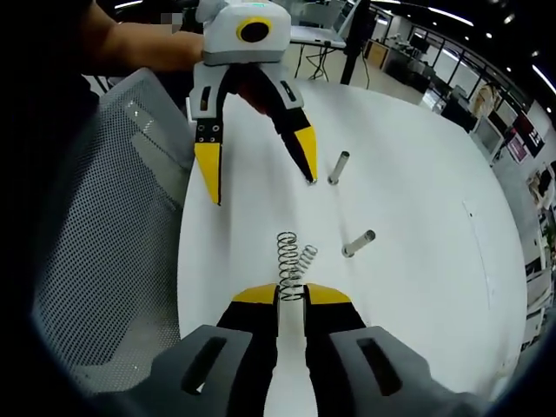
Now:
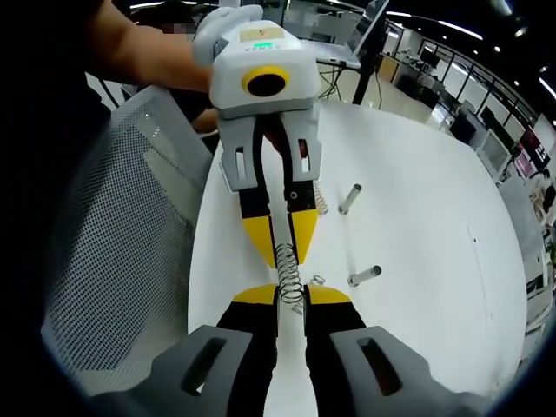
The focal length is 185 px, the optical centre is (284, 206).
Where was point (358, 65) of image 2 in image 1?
[343, 45]
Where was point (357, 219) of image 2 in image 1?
[348, 189]
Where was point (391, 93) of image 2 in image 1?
[380, 77]
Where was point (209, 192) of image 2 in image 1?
[197, 171]
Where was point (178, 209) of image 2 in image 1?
[167, 192]
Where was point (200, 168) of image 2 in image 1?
[187, 150]
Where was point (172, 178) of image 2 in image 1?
[160, 160]
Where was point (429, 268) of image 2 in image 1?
[427, 239]
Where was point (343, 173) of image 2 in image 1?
[331, 146]
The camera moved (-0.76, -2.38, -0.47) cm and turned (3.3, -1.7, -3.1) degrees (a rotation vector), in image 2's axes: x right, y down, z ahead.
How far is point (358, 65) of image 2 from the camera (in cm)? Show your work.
In image 1: (343, 45)
Lens distortion: too large to triangulate
Depth ≈ 32.7 cm
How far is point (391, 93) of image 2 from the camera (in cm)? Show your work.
In image 1: (380, 77)
Lens distortion: too large to triangulate
Depth ≈ 322.3 cm
